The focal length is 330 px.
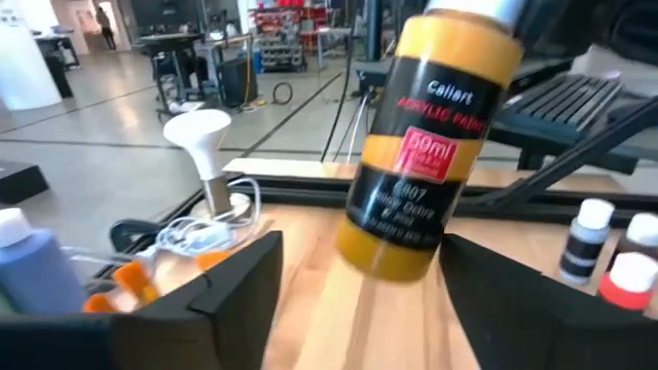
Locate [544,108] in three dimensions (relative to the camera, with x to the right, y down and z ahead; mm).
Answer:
(425, -159, 659)

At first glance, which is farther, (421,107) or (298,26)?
(298,26)

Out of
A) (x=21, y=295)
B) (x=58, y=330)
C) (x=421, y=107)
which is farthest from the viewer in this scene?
(x=21, y=295)

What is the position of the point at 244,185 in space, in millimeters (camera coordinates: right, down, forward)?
(-162, -4, 616)

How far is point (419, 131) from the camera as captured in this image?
0.293ft

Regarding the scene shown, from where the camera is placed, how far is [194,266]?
453mm

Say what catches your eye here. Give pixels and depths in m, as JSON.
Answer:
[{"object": "ochre paint bottle", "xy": [422, 154], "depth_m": 0.091}]

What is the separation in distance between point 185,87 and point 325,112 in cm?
179.6

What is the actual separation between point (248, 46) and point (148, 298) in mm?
4730

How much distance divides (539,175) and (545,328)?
0.487 m

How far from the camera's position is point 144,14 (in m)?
3.562

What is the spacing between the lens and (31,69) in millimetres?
4459

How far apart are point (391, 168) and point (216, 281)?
54 millimetres

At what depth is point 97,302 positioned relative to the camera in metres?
0.179

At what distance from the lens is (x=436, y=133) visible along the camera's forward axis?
8.9cm

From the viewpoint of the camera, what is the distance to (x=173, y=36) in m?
3.739

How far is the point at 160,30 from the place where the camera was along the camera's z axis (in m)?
3.688

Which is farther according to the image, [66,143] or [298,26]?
[298,26]
